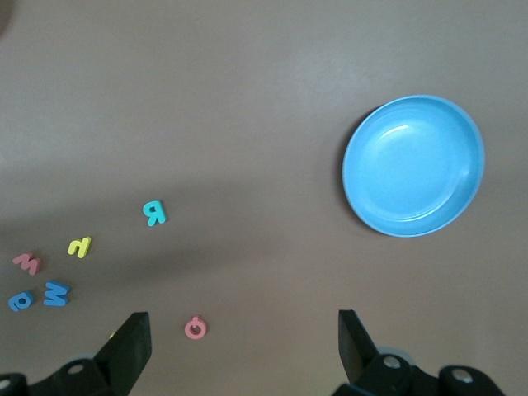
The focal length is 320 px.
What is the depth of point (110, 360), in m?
0.113
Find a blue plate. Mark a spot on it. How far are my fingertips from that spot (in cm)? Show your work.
Where the fingertips would meet: at (244, 315), depth ≈ 16.4 cm
Blue plate: at (413, 162), depth ≈ 45.7 cm
Forward = object depth - fingertip depth = 45.7 - 16.4 = 29.3 cm
Right of the fingertips ≈ 22.3 cm
Down from the fingertips ≈ -11.2 cm
Total distance = sqrt(forward^2 + right^2 + down^2) = sqrt(29.3^2 + 22.3^2 + (-11.2)^2) = 38.5 cm
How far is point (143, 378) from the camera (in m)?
0.519
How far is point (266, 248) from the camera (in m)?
0.480
